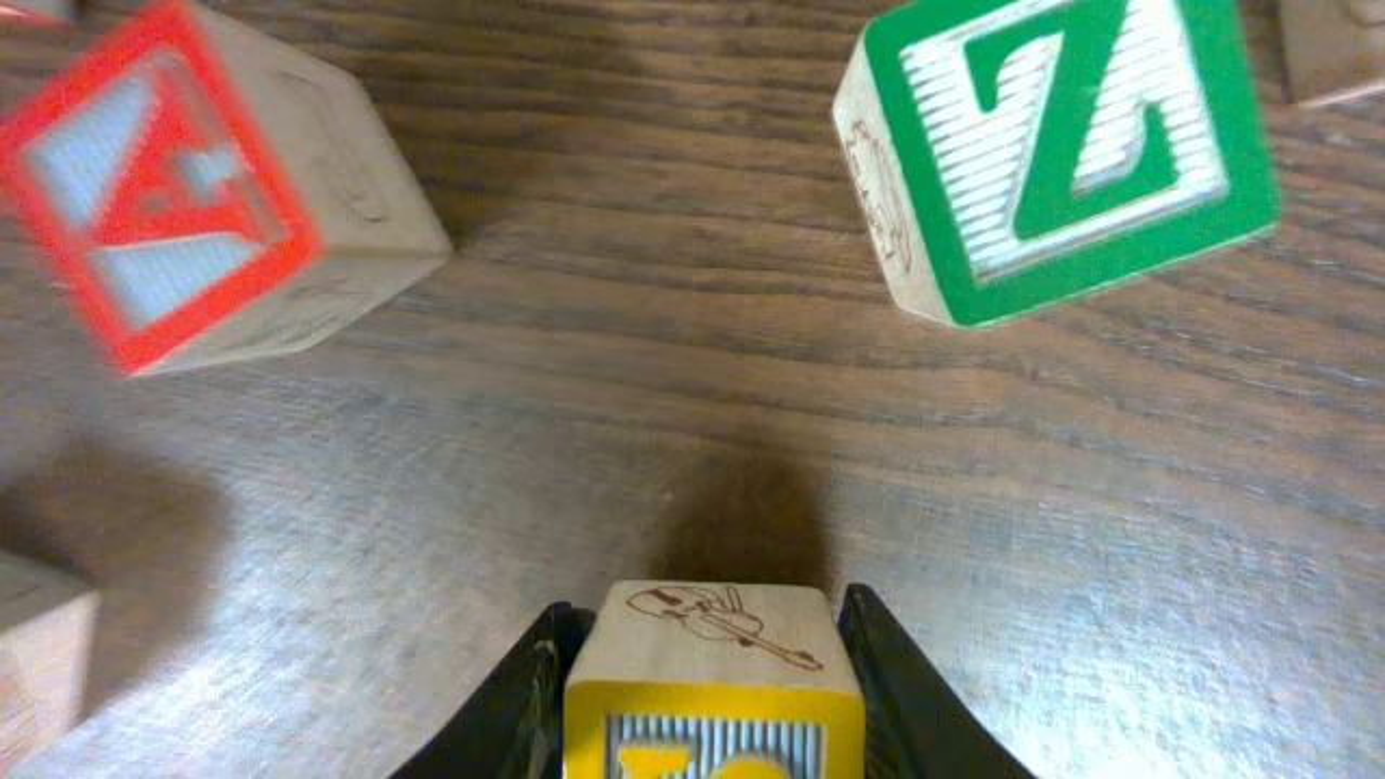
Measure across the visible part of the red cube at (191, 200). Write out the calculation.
Real size: about 4.3 cm
Edge pixels: (61, 283), (361, 93)
Size in the image = sqrt((361 - 61)^2 + (283 - 93)^2) = 355 px
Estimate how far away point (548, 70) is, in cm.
10.0
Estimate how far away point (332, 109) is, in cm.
9.1
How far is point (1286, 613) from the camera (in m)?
0.100
